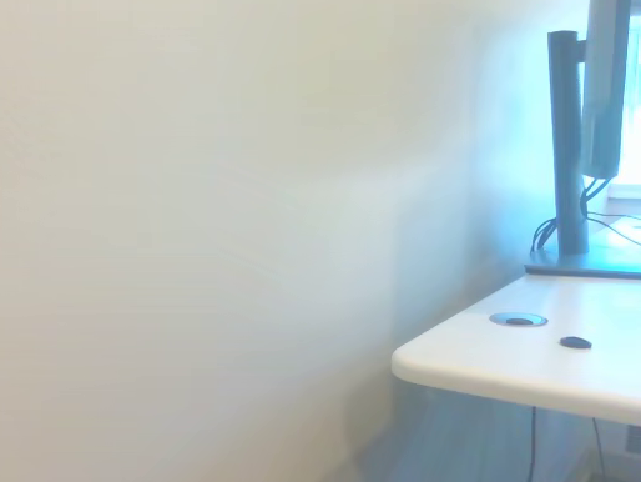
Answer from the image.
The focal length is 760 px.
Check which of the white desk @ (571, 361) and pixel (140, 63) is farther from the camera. the white desk @ (571, 361)
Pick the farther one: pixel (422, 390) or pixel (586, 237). pixel (586, 237)
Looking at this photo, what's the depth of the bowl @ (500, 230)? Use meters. not in frame
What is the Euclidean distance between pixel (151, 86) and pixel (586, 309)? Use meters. about 0.637 meters
